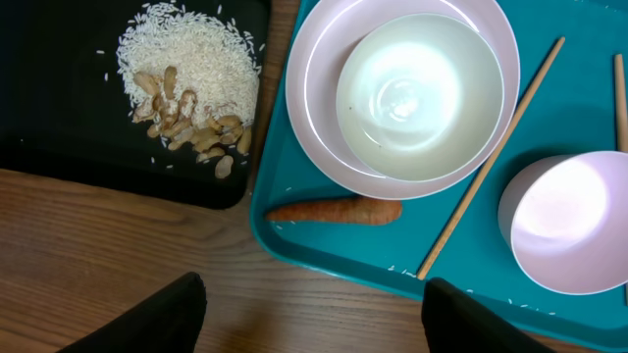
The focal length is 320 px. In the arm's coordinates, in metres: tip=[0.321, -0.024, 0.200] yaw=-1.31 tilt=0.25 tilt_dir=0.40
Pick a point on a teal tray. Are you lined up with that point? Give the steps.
Teal tray: pixel (567, 122)
Spot straight below the gripper: (322, 172)
Offset right in the picture ≈ 0.213 m
Offset up in the picture ≈ 0.046 m
Picture right, in the arm's axes = (cos(yaw), sin(yaw)) = (cos(-1.31), sin(-1.31)) = (0.258, -0.966)
Picture up, in the arm's axes = (-sin(yaw), cos(yaw)) = (0.966, 0.258)
Move = offset right × picture right + offset up × picture up = 0.213 × (0.258, -0.966) + 0.046 × (0.966, 0.258) = (0.099, -0.194) m
Target = tip + move = (0.321, -0.024) + (0.099, -0.194) = (0.420, -0.218) m
Length of the move = √(0.099² + (-0.194)²) = 0.218 m
Lined up (within 0.02 m)? 0.218 ≥ 0.02, so no
